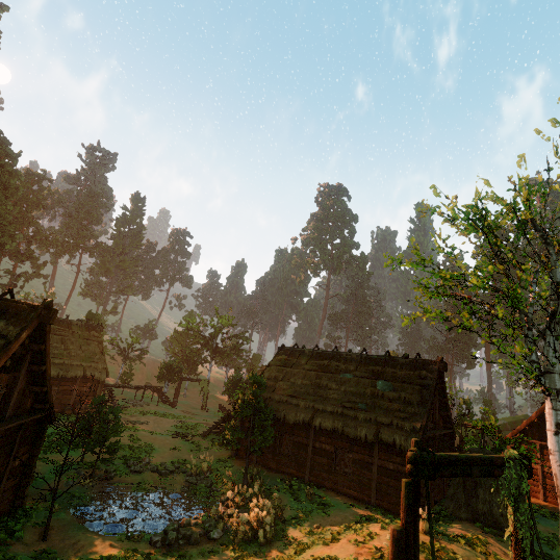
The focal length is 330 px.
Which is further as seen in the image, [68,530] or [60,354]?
[60,354]

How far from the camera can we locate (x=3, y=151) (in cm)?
4711

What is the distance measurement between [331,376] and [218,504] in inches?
387

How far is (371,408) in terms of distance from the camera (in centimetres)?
1956

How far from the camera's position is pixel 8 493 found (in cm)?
1337

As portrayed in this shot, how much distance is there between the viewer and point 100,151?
246 ft

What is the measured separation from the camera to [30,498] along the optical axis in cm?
1555

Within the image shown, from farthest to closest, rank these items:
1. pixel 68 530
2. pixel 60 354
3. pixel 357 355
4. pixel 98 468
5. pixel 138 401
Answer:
pixel 138 401 > pixel 60 354 > pixel 357 355 > pixel 98 468 > pixel 68 530

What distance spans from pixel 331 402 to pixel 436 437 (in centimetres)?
638

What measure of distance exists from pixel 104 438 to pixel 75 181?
7015 cm

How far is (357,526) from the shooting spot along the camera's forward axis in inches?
537

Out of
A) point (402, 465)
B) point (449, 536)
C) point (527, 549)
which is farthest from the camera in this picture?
point (402, 465)

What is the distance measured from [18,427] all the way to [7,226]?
46.1 meters

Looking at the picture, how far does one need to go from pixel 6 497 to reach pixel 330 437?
49.0 ft

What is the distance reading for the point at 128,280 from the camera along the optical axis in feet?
234

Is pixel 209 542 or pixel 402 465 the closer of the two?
pixel 209 542

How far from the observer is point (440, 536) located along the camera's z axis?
1246cm

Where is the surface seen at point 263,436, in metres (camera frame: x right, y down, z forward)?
(-0.91, 9.07, 19.72)

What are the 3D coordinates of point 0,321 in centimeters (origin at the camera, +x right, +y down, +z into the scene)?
(-928, 135, 1126)

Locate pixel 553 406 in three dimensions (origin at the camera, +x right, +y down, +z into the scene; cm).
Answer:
(1033, 476, 1263)

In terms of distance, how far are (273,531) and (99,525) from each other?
744 centimetres

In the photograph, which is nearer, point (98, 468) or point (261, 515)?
point (261, 515)

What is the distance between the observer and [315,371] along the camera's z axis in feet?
79.3
